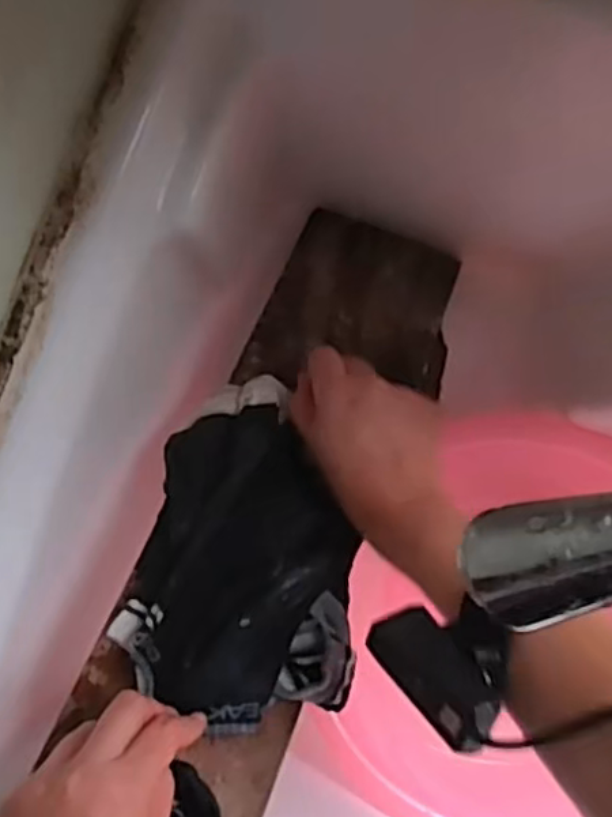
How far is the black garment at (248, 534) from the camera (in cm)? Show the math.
Opposite edges: (245, 384), (245, 729)
Actual size ≈ 21.9 cm
Size in pixels = 729 − 384 = 345 px
Focal length ≈ 840 px
Depth = focal length × actual size / size in pixels = 840 × 21.9 / 345 = 53.3 cm
